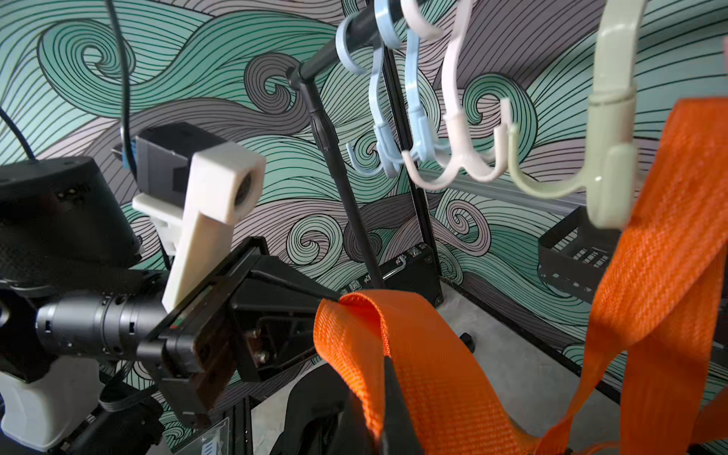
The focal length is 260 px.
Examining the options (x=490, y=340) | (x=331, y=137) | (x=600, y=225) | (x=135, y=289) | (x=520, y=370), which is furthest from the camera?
(x=490, y=340)

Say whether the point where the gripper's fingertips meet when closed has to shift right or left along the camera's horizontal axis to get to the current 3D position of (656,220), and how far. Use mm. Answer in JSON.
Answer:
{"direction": "right", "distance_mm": 111}

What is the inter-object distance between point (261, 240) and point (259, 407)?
77.0cm

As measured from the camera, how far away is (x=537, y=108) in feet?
1.47

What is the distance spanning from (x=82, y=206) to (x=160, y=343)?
0.299 feet

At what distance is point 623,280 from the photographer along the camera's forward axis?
11.5 cm

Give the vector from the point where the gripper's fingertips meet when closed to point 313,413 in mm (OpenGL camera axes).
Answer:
(-141, -384, -534)

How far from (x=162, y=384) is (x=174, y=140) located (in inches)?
4.38

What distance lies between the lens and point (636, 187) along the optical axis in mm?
103

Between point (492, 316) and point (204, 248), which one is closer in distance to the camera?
point (204, 248)

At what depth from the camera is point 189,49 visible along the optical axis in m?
0.52

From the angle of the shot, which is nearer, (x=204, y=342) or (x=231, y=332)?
(x=204, y=342)

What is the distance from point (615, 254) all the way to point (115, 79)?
75.5 cm

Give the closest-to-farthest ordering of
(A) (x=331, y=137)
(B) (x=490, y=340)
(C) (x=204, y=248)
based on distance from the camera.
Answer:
(C) (x=204, y=248) → (A) (x=331, y=137) → (B) (x=490, y=340)

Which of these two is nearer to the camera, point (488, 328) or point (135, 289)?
point (135, 289)

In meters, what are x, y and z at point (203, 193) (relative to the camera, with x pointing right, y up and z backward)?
(-0.078, 0.014, -0.119)

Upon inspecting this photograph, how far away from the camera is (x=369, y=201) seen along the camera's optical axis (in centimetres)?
81.1

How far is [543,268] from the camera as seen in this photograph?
38.6cm

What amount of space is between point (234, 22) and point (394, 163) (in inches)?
21.86

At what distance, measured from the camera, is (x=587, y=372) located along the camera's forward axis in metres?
0.14

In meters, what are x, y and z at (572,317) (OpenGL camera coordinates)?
(0.448, -0.192, -0.566)

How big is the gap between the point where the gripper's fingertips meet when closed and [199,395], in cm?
10.0

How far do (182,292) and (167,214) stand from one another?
0.04 meters

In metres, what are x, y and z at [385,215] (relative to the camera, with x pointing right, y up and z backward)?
(0.050, 0.029, -0.852)

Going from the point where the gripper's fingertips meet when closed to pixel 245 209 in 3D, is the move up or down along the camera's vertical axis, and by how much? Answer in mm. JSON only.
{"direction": "up", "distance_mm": 58}

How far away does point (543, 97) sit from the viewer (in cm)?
43.3

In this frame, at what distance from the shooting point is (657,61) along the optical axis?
1.006 ft
